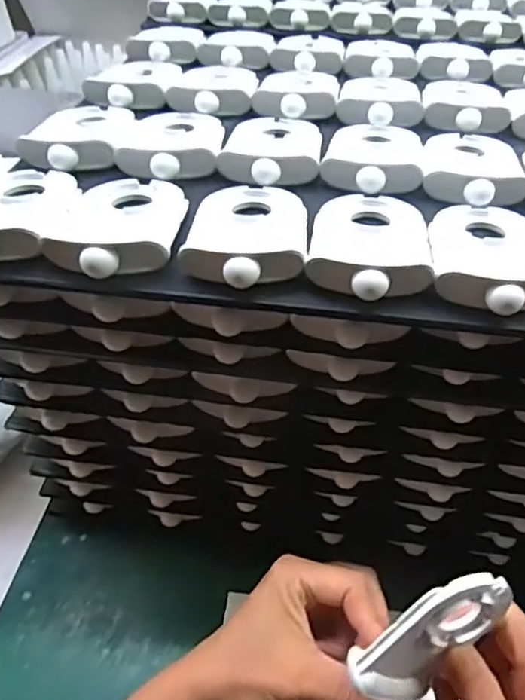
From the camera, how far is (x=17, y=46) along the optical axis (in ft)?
2.781

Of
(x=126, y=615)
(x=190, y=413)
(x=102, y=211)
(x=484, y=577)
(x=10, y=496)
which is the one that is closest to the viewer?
(x=484, y=577)

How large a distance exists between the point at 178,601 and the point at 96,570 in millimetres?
65

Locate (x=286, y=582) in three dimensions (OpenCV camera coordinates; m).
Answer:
(0.014, 0.126, 0.321)

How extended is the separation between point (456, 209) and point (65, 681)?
0.373 meters

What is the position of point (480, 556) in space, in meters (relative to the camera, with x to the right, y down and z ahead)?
(0.157, 0.148, 0.409)

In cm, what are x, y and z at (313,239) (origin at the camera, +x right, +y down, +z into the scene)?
(2.6, -5.5, 28.2)

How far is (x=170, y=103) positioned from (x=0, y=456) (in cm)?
29.4

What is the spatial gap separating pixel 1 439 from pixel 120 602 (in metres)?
0.148

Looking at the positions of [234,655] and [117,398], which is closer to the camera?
[234,655]

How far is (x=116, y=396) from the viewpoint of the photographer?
0.357m

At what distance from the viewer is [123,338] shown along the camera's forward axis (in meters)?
0.315

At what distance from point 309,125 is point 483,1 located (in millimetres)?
338

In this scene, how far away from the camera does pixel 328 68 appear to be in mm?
447

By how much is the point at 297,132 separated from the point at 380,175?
0.254ft

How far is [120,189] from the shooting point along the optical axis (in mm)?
321

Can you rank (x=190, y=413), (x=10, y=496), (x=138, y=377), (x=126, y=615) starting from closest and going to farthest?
(x=138, y=377)
(x=190, y=413)
(x=126, y=615)
(x=10, y=496)

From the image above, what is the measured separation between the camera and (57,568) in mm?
437

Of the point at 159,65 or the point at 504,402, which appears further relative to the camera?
the point at 159,65

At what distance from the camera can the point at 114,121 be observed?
374 millimetres

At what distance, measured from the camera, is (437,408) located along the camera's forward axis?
0.307 meters

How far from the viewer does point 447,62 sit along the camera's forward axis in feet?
1.410
